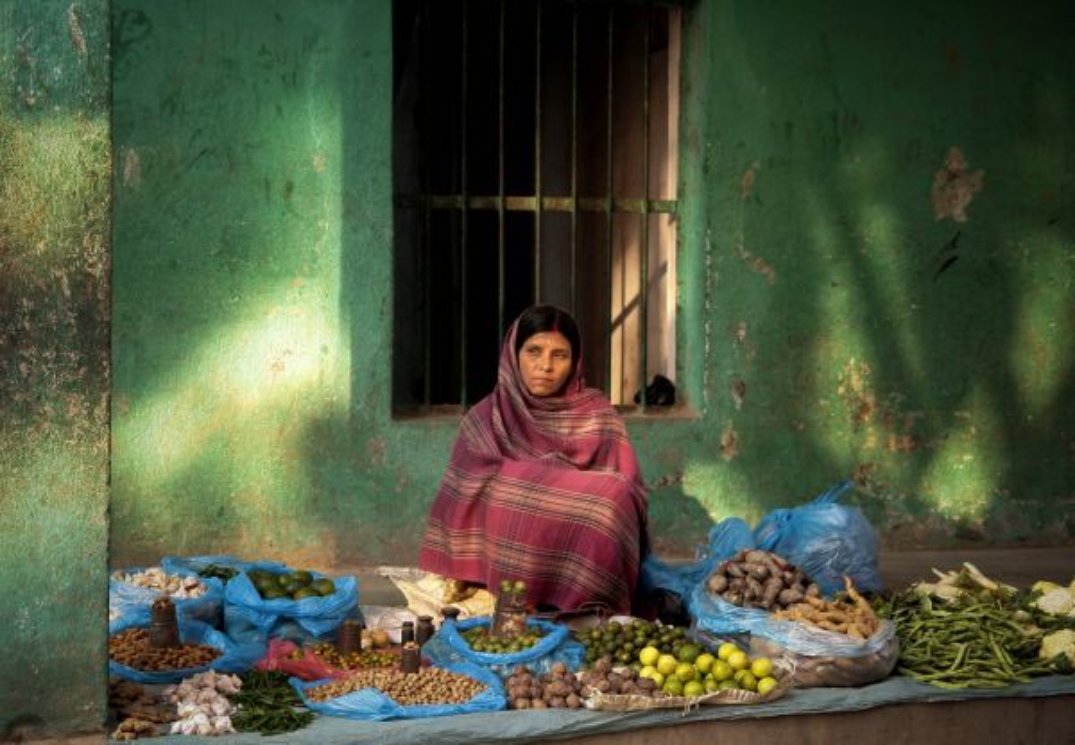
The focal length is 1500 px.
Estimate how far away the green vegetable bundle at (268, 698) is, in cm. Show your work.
Opposite edges: (231, 716), (314, 716)
True size ~ 24.9 cm
Apparent size = 314 - 231 = 83 px
Distance = focal length * true size / apparent size = 1500 * 24.9 / 83 = 450.0 cm
